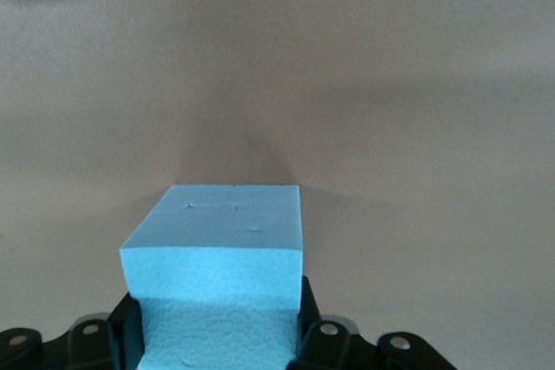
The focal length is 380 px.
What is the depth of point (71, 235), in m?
0.190
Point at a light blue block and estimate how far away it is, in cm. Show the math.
Position in the image: (214, 260)
Opposite edges: (129, 289), (300, 289)
Size in the image = 300 - 129 = 171 px
Real size ~ 5.7 cm
Depth = focal length * real size / size in the image = 380 * 5.7 / 171 = 12.7 cm
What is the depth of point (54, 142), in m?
0.177
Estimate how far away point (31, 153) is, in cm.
17.9
